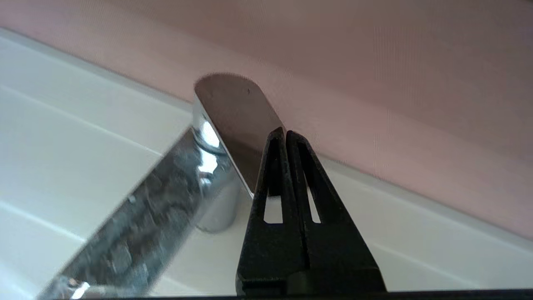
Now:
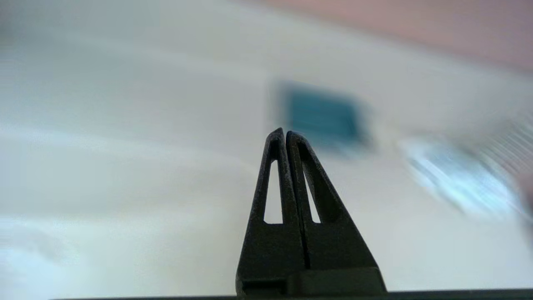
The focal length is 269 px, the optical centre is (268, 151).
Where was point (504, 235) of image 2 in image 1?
out of view
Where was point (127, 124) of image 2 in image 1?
out of view
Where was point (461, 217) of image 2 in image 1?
out of view
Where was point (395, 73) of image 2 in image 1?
out of view
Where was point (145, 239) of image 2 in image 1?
out of view
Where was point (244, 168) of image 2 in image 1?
out of view
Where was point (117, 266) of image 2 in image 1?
out of view
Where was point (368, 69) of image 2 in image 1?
out of view
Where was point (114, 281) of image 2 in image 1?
out of view
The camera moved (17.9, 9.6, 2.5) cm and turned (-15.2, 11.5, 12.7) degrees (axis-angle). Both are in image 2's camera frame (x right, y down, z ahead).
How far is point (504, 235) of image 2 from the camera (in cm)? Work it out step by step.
Same point in image 1: out of view, so can't triangulate
Estimated depth ~ 35.0 cm
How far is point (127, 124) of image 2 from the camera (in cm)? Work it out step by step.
Same point in image 1: out of view, so can't triangulate
Estimated depth ~ 27.1 cm
